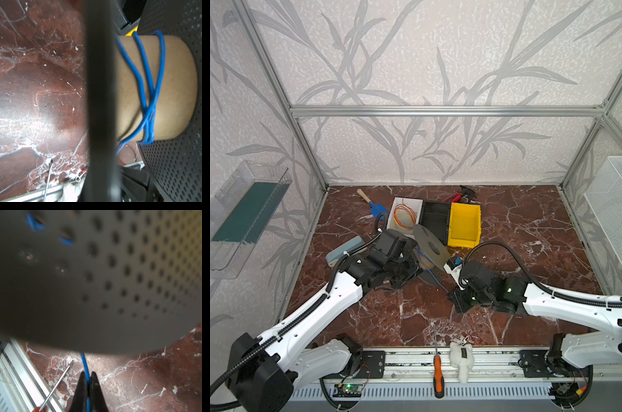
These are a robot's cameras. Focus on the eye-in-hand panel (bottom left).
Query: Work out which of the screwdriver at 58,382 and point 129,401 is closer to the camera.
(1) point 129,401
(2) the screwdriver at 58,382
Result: (1)
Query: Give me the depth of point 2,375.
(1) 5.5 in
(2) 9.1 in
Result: (2)
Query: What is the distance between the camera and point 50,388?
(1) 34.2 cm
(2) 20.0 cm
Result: (2)
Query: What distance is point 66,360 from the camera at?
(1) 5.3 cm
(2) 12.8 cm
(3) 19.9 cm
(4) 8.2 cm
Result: (3)
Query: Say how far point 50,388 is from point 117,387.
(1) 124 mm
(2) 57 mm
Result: (1)
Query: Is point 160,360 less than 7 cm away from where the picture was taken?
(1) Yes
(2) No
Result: (2)
